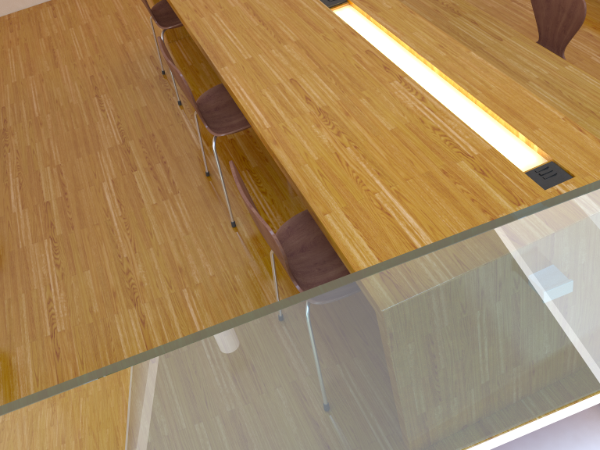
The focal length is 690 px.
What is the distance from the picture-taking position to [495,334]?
1609mm

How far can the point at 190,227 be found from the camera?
9.42 ft

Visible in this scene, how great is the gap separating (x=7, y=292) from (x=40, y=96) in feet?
5.46

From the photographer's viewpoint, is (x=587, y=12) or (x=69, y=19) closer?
(x=587, y=12)

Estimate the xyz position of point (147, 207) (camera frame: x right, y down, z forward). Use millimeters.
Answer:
(-660, -76, 3043)

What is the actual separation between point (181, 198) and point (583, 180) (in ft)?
5.97

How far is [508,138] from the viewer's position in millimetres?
1914

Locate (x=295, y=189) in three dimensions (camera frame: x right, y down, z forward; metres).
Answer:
(-0.01, -0.10, 1.96)

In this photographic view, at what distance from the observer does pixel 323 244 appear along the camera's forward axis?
207 centimetres

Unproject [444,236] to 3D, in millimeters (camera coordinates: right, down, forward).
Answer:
(348, 27, 1646)

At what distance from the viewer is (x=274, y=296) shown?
2.47 m

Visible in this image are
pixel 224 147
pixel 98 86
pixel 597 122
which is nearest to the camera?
pixel 597 122

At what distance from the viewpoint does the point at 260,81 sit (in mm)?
2411

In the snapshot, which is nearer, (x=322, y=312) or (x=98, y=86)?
(x=322, y=312)

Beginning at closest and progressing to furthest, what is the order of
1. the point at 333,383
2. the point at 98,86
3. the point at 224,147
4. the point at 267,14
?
the point at 333,383 → the point at 267,14 → the point at 224,147 → the point at 98,86

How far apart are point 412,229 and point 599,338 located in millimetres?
576

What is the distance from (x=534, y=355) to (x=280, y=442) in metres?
0.67

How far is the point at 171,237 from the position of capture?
2852 mm

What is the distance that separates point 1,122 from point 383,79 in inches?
101

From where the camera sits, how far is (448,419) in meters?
1.76

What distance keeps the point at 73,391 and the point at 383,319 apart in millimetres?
629

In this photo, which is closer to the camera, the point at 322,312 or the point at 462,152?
the point at 322,312

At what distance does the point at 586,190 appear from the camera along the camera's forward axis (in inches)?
55.9
